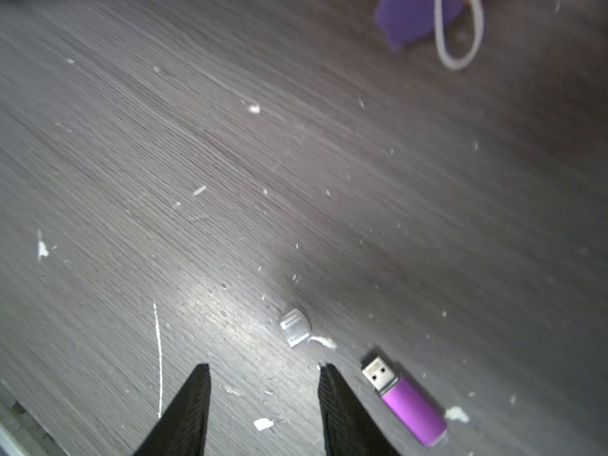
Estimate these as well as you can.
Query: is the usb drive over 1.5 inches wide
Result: no
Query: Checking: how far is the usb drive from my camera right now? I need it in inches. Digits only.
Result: 5.1
